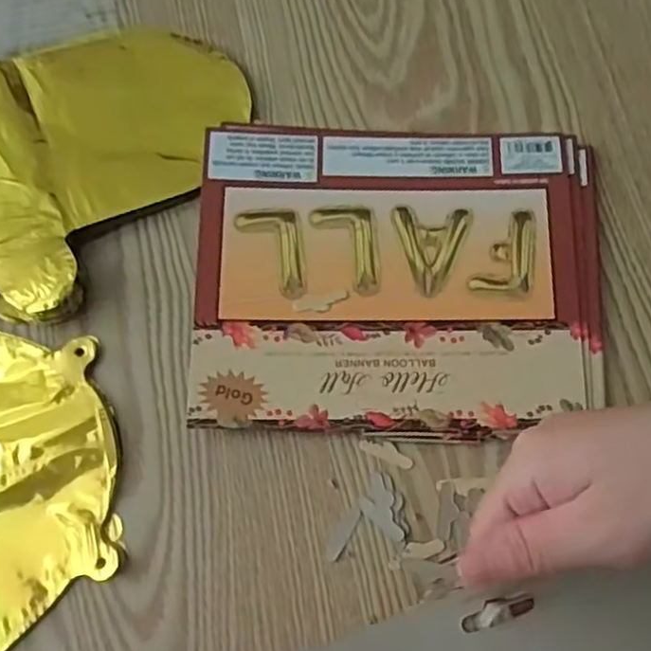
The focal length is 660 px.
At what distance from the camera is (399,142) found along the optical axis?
1.240ft

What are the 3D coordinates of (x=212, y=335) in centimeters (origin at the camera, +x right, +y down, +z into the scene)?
(-5.6, 0.7, 34.0)

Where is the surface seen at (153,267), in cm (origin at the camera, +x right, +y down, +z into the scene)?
(-9.1, -2.9, 37.3)

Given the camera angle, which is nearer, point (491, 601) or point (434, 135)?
point (491, 601)

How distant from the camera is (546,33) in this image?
16.08 inches

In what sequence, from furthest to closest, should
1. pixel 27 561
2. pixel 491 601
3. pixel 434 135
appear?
pixel 434 135, pixel 27 561, pixel 491 601

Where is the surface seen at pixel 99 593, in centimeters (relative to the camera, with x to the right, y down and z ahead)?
(-10.7, 12.7, 30.8)

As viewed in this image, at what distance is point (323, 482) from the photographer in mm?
318

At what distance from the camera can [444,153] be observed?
373 mm

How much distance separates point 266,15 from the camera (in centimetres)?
43.0

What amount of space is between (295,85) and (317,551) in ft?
0.87

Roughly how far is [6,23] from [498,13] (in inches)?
11.46

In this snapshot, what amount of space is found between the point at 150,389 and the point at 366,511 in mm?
126

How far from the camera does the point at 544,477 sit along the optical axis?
213 millimetres

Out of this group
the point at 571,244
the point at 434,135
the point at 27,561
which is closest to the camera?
the point at 27,561

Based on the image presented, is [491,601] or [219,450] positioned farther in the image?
[219,450]

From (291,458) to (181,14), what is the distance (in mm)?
281

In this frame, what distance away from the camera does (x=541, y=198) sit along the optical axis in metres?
0.36

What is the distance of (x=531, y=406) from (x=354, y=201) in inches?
5.57

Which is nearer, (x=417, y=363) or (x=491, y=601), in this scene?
(x=491, y=601)

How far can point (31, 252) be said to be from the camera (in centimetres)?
36.4

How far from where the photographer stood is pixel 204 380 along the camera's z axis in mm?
332

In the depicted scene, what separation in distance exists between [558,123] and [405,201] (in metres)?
0.10
